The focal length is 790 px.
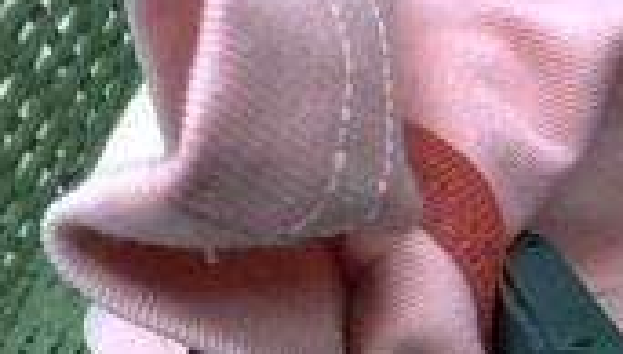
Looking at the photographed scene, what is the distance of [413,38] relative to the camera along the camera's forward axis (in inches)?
3.92

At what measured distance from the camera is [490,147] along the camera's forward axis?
90 mm

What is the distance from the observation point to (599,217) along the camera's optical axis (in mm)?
103

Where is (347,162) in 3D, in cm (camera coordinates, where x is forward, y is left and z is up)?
(7.1, -0.3, 0.1)

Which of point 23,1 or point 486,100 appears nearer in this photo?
point 486,100

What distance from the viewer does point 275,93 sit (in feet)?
0.22

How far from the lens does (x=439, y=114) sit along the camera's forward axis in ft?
0.30

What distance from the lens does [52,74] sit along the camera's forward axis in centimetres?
21.9

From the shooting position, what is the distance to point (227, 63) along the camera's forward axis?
0.06 meters

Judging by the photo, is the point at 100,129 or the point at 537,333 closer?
the point at 537,333

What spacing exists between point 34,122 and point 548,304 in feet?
0.57

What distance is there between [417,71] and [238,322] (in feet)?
0.13

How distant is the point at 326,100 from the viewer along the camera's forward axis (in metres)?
0.07

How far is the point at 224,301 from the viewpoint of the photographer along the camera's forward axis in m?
0.07

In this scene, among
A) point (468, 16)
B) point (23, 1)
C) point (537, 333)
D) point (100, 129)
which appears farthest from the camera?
point (100, 129)

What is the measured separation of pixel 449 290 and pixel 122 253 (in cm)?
3.2

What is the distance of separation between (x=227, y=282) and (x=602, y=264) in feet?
0.19

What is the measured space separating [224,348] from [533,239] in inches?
1.68

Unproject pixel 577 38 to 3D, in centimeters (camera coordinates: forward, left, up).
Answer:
(9.1, -3.0, 1.6)

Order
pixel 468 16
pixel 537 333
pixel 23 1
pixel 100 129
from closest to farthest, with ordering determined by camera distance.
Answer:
pixel 537 333
pixel 468 16
pixel 23 1
pixel 100 129

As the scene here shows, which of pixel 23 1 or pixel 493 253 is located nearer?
pixel 493 253

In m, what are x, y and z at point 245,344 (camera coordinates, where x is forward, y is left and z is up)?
(0.071, 0.006, -0.015)
